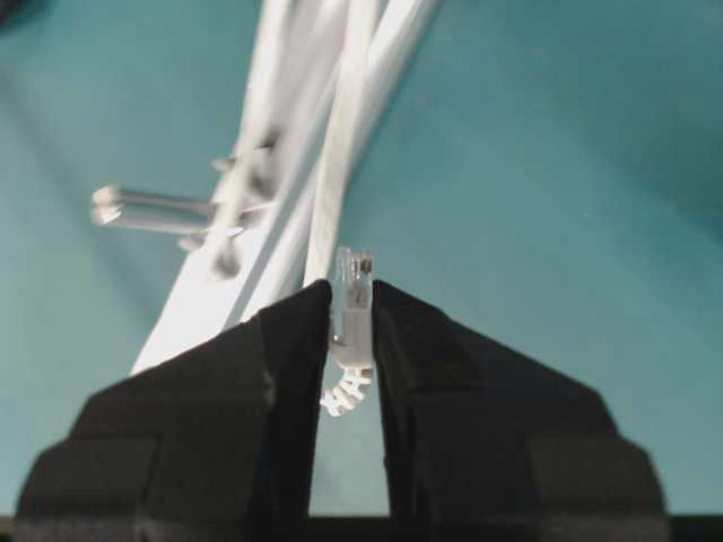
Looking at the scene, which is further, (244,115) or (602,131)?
(244,115)

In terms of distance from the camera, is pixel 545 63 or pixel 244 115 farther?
pixel 244 115

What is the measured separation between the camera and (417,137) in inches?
9.79

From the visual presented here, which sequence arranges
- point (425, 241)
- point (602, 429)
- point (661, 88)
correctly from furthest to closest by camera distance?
point (425, 241) → point (661, 88) → point (602, 429)

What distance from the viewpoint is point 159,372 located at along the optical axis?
92 millimetres

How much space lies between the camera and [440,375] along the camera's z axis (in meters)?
0.093

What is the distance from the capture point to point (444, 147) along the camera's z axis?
242mm

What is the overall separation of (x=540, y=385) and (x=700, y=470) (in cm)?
12.7

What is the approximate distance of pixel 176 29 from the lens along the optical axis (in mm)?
330

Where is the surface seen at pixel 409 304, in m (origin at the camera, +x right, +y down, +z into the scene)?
(0.009, 0.004, 0.128)

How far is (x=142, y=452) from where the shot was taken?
0.242 feet

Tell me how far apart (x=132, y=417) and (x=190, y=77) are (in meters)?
0.269

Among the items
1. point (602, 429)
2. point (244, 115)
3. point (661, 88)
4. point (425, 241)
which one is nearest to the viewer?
point (602, 429)

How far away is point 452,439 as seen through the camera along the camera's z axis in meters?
0.077

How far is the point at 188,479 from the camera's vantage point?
0.229 ft

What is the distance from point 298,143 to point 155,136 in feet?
0.354

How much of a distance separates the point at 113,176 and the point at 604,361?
0.831 feet

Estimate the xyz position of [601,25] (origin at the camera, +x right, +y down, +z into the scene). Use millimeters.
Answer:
(70, -73, 209)

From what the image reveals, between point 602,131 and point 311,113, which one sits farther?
point 311,113

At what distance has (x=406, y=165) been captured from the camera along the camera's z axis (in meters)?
0.251

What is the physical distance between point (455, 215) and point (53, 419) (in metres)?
0.258

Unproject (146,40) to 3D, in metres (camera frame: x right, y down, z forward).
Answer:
(-0.099, -0.114, 0.346)

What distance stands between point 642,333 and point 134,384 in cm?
15.3
